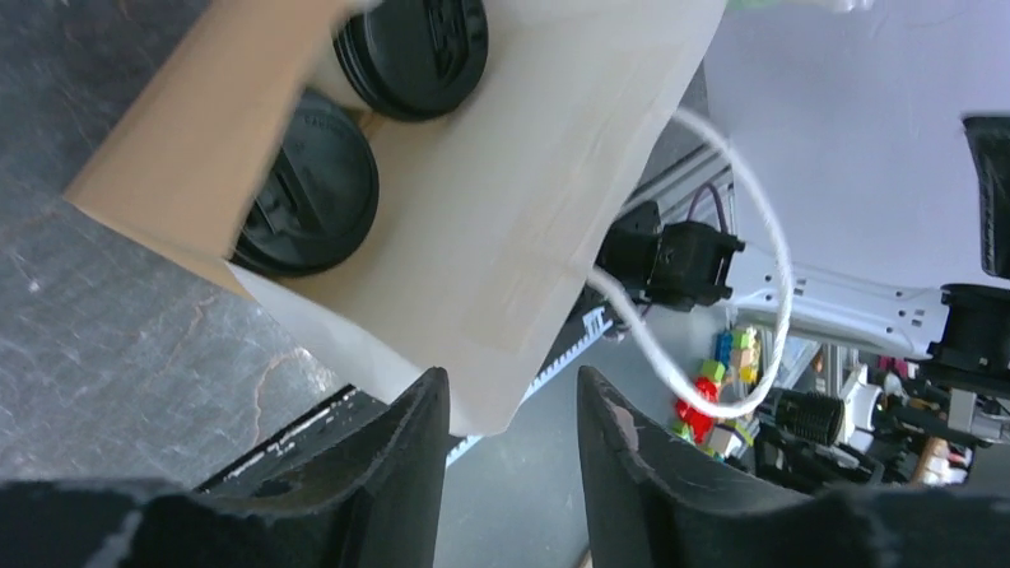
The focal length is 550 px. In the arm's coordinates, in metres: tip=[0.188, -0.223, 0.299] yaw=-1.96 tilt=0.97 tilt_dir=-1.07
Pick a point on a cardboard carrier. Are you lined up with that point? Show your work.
Cardboard carrier: pixel (507, 177)
Where the gripper would land if lowered vertically: (212, 276)
Offset right in the image: about 0.080 m
Offset up in the image: about 0.058 m
Image right, in the arm's axes = (cos(yaw), sin(yaw)) = (cos(-1.96), sin(-1.96)) = (-0.379, -0.925)
Image up, in the arm's axes = (-sin(yaw), cos(yaw)) = (0.925, -0.379)
Move = offset right * image right + offset up * image up = 0.080 * (-0.379, -0.925) + 0.058 * (0.925, -0.379) = (0.023, -0.096) m
Goal = tip + move = (0.188, -0.223) + (0.023, -0.096) = (0.211, -0.319) m
Length of the move = sqrt(0.023^2 + (-0.096)^2) = 0.099 m
Lined up (within 0.02 m)? 0.099 >= 0.02, so no
